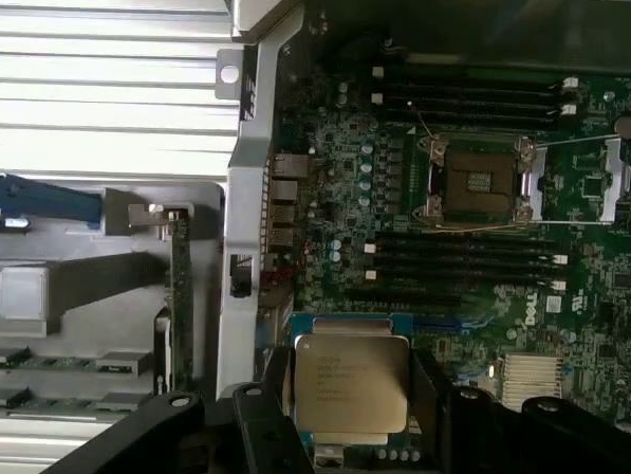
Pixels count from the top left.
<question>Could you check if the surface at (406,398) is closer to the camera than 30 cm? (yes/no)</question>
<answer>yes</answer>
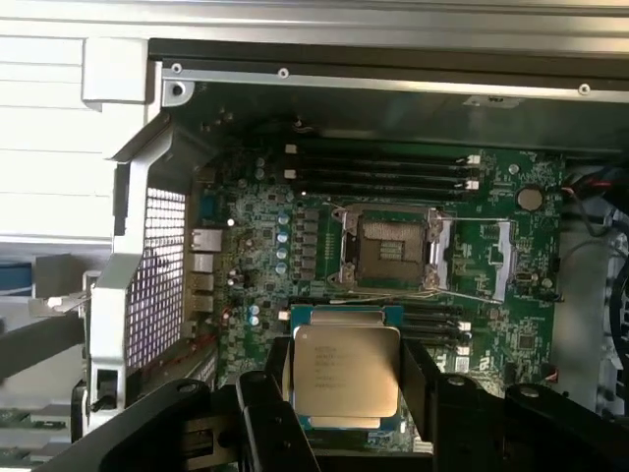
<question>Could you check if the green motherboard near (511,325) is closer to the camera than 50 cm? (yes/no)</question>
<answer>yes</answer>
